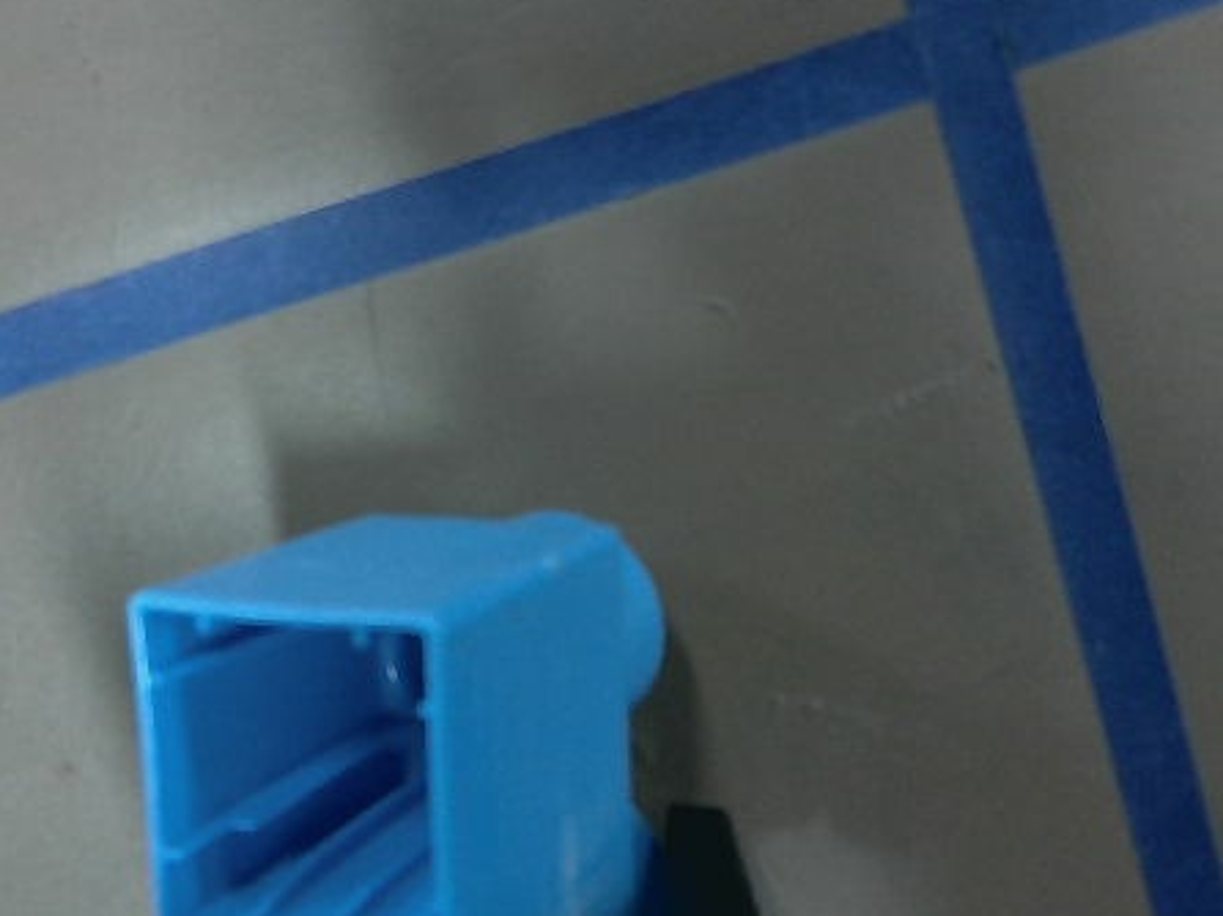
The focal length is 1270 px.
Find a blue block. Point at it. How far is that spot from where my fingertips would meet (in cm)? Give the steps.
Where the fingertips would meet: at (626, 880), depth: about 16.0 cm
Blue block: at (385, 706), depth: about 15.5 cm
Forward = object depth - fingertip depth = 15.5 - 16.0 = -0.5 cm
Right of the fingertips: about -3.0 cm
Down from the fingertips: about -2.3 cm
Straight-line distance = sqrt(forward^2 + right^2 + down^2) = sqrt((-0.5)^2 + (-3.0)^2 + (-2.3)^2) = 3.8 cm
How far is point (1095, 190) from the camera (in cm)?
15.4
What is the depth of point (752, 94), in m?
0.153
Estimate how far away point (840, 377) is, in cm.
15.6
